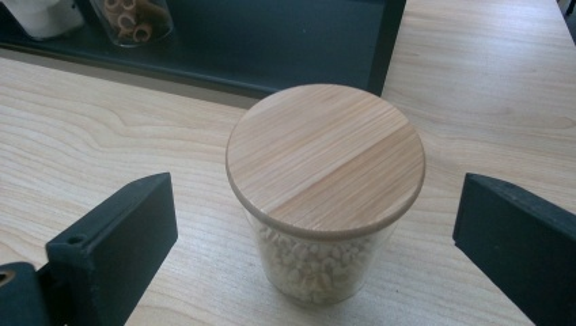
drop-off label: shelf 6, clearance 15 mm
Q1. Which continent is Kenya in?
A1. Kenya is in Africa.

Q2. Say the depth of the flat wooden lid seen at (x=326, y=158). In inches, please.
A2. 3.7 inches

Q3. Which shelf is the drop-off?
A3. Shelf 6

Q4. Along the viewing direction, how far away is the spot at (x=512, y=212) (inches)?
A4. 2.9 inches

Q5. How far does the spot at (x=93, y=110) lie from the point of view of this shot (inches)?
A5. 9.5 inches

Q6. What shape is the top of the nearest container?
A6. It is round.

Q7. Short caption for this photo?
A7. Gripper over a lidded container

Q8. Determine the distance from the spot at (x=93, y=110) to the flat wooden lid seen at (x=326, y=158). In inches, please.
A8. 9.1 inches

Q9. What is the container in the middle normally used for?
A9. It is normally used for storing dry goods.

